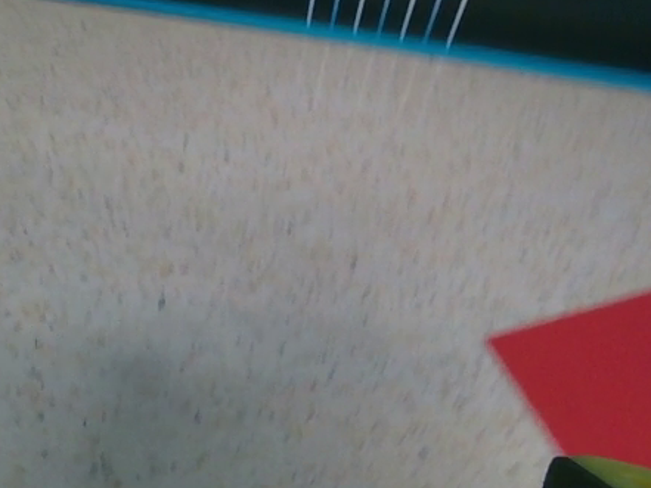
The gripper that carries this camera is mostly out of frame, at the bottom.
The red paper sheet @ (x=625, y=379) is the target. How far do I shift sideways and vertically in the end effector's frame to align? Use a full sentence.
The sideways and vertical offset from the gripper's axis to the red paper sheet @ (x=625, y=379) is 163 millimetres to the right and 88 millimetres down.
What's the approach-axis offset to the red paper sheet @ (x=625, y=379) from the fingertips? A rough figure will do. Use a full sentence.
The red paper sheet @ (x=625, y=379) lies ahead of the gripper tips, along the gripper axis, by 143 millimetres.
